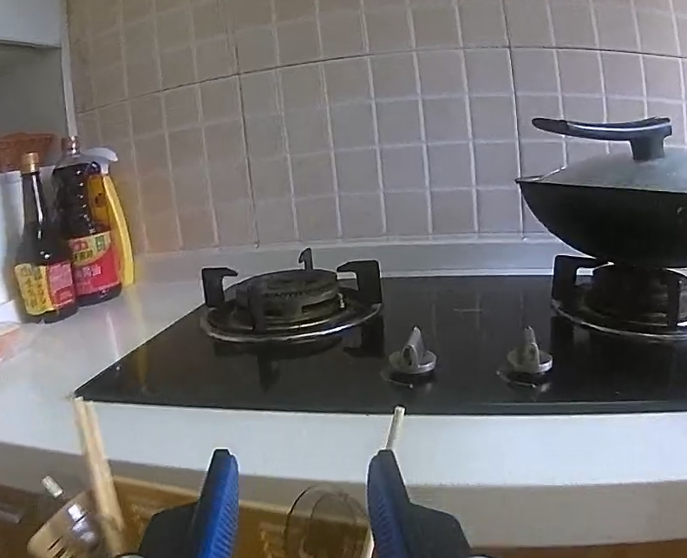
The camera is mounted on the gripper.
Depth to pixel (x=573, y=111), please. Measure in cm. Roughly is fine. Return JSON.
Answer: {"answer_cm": 77}
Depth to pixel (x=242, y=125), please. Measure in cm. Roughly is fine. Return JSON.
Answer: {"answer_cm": 88}
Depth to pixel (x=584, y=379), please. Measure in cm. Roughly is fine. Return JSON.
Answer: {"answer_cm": 41}
